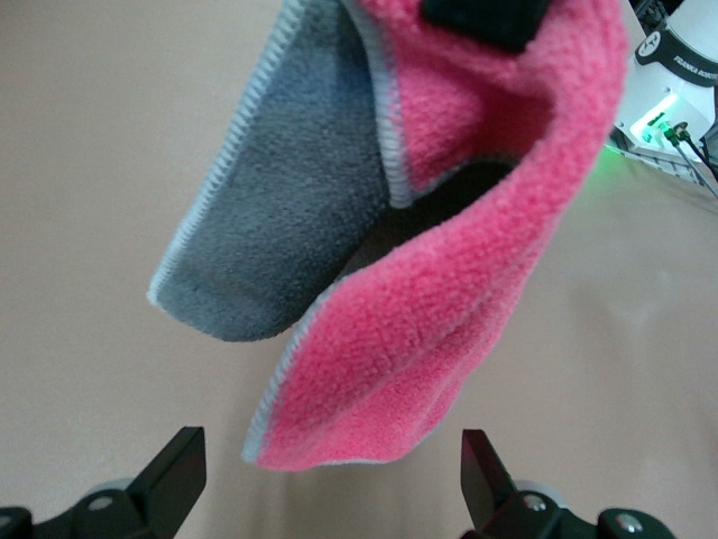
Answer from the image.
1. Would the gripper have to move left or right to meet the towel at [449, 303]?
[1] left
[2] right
[2]
